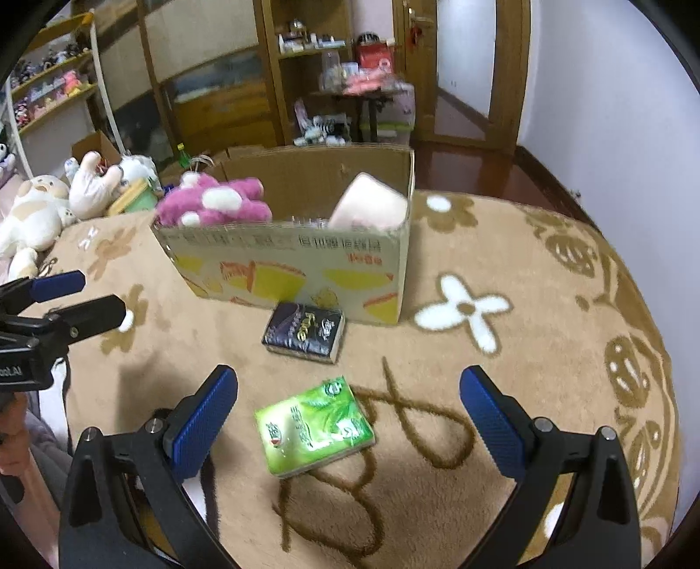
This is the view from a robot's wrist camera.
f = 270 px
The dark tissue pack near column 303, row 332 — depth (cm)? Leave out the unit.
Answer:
22.4
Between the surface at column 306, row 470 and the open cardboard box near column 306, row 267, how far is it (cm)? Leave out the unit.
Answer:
15.6
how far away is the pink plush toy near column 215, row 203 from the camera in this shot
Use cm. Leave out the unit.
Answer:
22.3
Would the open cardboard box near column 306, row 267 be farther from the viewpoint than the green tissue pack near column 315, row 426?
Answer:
Yes
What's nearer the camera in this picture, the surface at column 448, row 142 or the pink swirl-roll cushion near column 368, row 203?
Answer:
pink swirl-roll cushion near column 368, row 203
